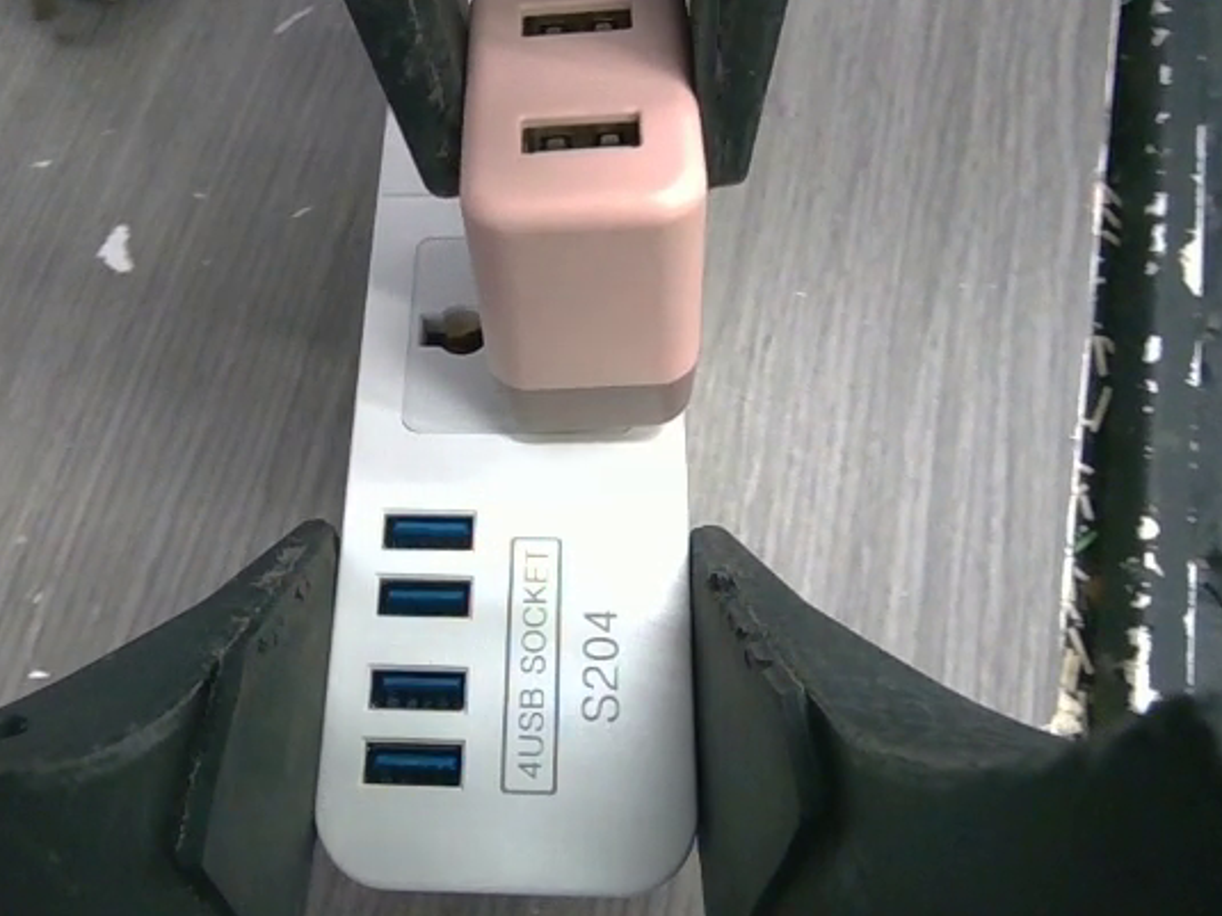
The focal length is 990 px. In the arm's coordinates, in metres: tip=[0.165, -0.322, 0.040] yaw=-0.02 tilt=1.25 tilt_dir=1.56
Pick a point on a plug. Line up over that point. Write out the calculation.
Plug: at (583, 177)
Where the gripper would land: (503, 551)
Error right in the picture ≈ 0.011 m
Error up in the picture ≈ 0.022 m
Picture right, in the arm's axes = (cos(yaw), sin(yaw)) = (cos(-0.02), sin(-0.02)) = (1.000, -0.020)
Picture up, in the arm's axes = (-sin(yaw), cos(yaw)) = (0.020, 1.000)
Move = error right × picture right + error up × picture up = 0.011 × (1.000, -0.020) + 0.022 × (0.020, 1.000) = (0.011, 0.022) m
New position = tip + move = (0.165, -0.322) + (0.011, 0.022) = (0.176, -0.300) m
Distance to move = √(0.011² + 0.022²) = 0.025 m
Lined up before the move (within 0.02 m)? 0.025 ≥ 0.02, so no
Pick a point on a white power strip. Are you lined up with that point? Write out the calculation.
White power strip: at (510, 713)
Where the gripper would land: (503, 551)
Error right in the picture ≈ 0.002 m
Error up in the picture ≈ -0.026 m
Picture right, in the arm's axes = (cos(yaw), sin(yaw)) = (cos(-0.02), sin(-0.02)) = (1.000, -0.020)
Picture up, in the arm's axes = (-sin(yaw), cos(yaw)) = (0.020, 1.000)
Move = error right × picture right + error up × picture up = 0.002 × (1.000, -0.020) + (-0.026) × (0.020, 1.000) = (0.001, -0.026) m
New position = tip + move = (0.165, -0.322) + (0.001, -0.026) = (0.166, -0.348) m
Distance to move = √(0.001² + (-0.026)²) = 0.026 m
Lined up (within 0.02 m)? 0.026 ≥ 0.02, so no
